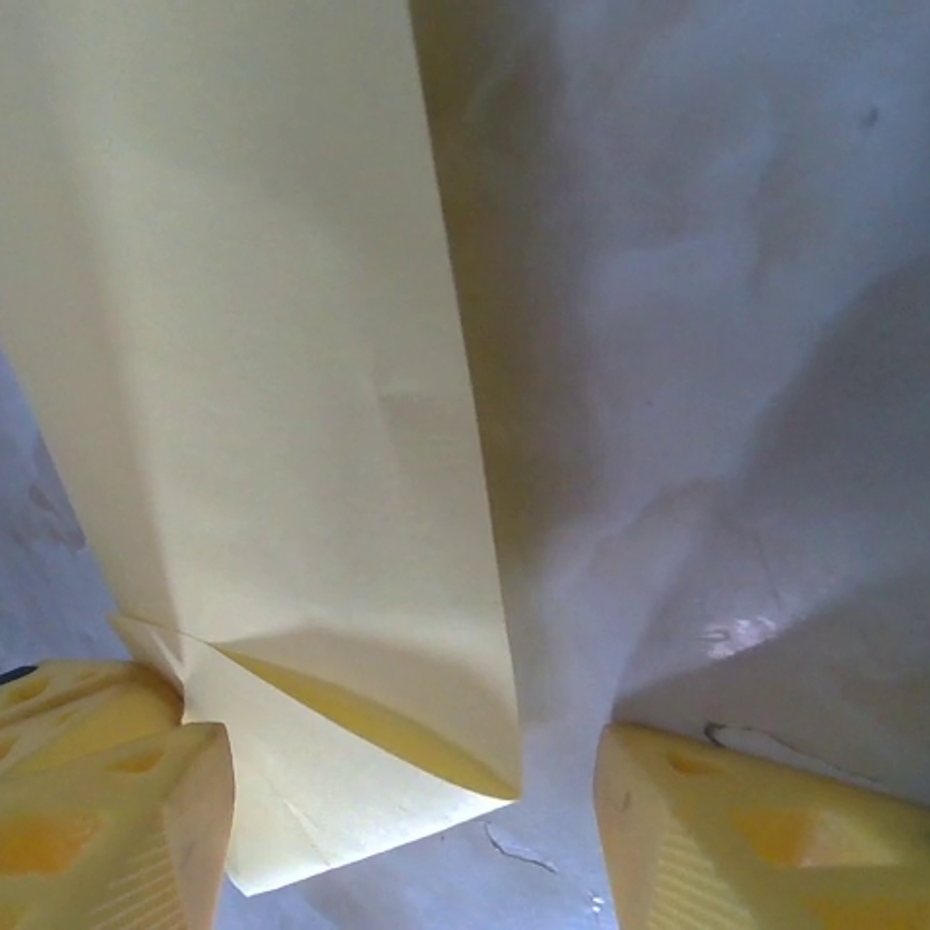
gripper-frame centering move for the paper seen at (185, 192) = left by 1.1 inches and up by 2.5 inches
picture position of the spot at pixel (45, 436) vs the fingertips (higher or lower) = higher
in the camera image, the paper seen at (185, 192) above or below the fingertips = above
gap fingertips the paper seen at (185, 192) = 3.0 inches
